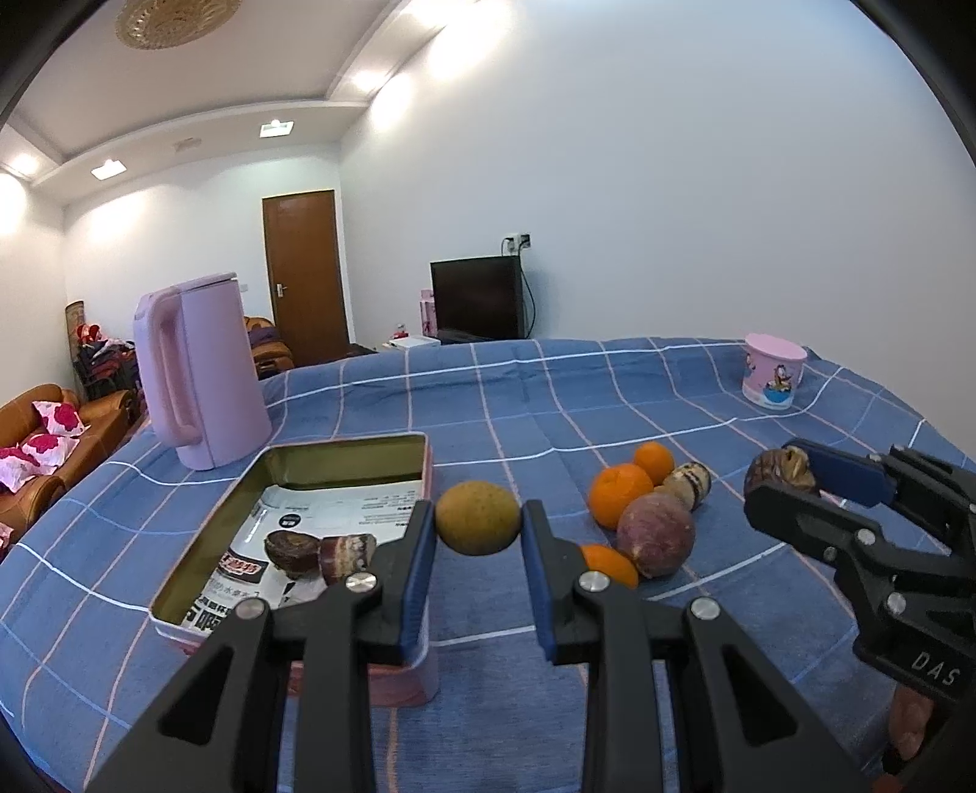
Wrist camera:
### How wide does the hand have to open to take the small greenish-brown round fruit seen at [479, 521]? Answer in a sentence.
It measures about 2.6 cm.

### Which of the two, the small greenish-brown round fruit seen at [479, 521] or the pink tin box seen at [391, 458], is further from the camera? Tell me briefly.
The pink tin box, I'd say.

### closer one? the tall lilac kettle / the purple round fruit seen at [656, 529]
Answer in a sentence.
The purple round fruit is the nearer one.

